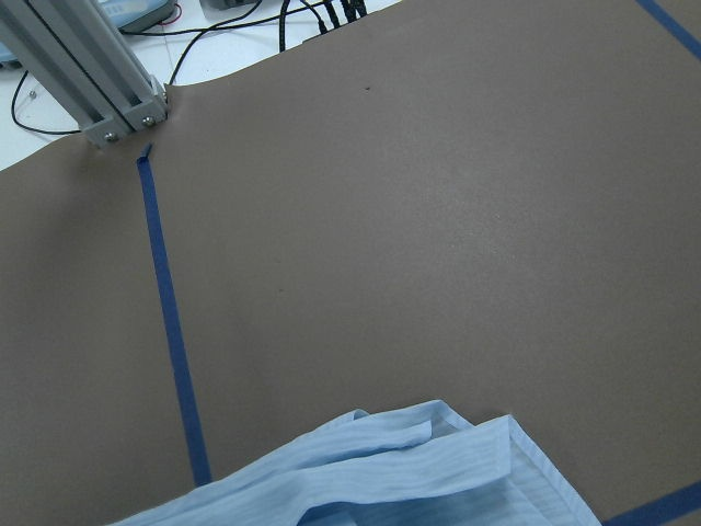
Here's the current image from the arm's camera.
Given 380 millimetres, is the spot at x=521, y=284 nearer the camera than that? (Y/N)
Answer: Y
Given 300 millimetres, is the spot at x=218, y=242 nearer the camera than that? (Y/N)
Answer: N
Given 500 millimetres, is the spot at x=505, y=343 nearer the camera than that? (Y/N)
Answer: Y
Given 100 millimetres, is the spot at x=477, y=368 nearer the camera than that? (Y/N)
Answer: N
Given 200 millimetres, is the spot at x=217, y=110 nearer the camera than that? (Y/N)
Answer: N
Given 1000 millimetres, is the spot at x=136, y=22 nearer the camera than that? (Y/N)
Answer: Y
